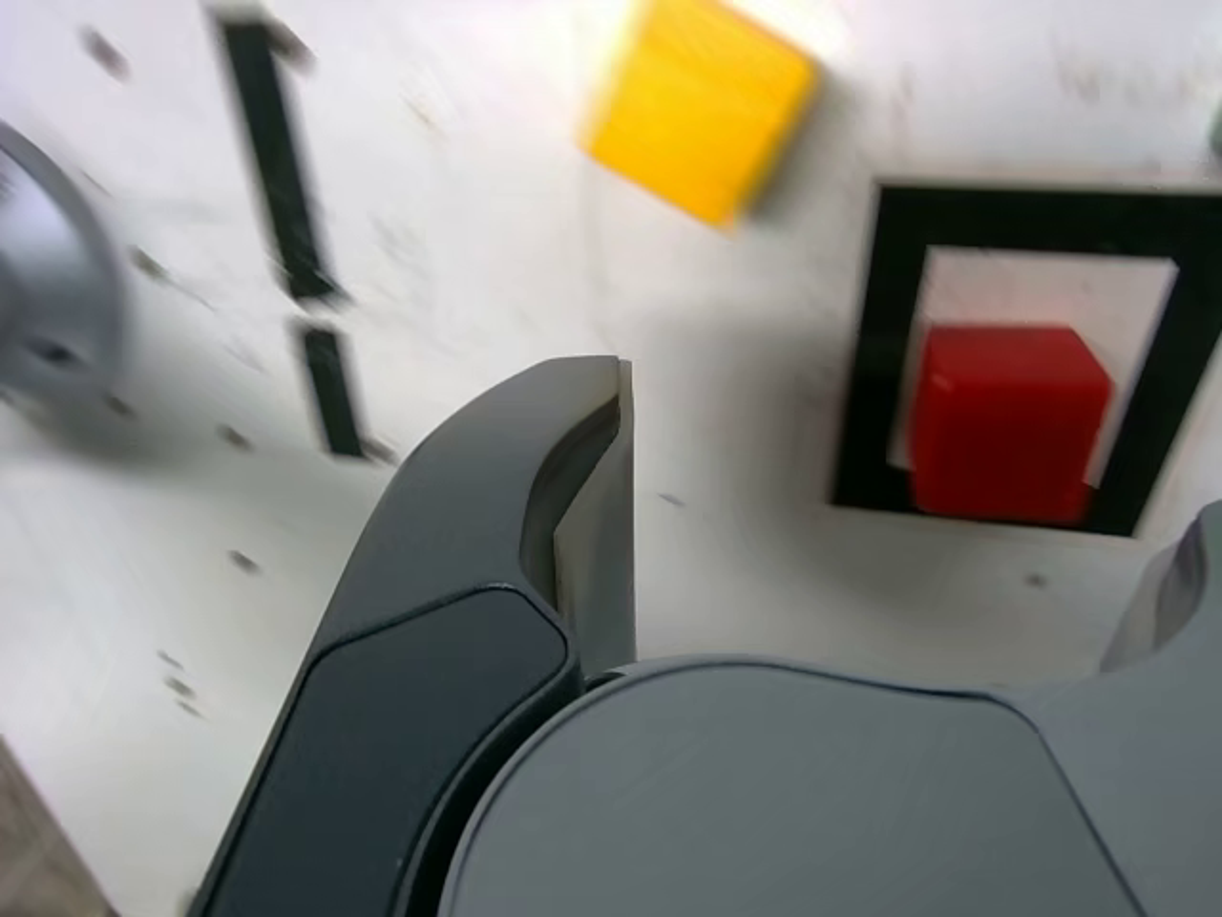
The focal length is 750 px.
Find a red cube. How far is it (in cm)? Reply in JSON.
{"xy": [1012, 400], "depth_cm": 17.8}
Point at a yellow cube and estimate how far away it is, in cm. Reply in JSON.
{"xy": [707, 96], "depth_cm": 16.0}
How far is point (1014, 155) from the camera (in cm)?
18.7
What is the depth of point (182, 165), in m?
0.238
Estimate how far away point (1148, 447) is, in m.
0.217
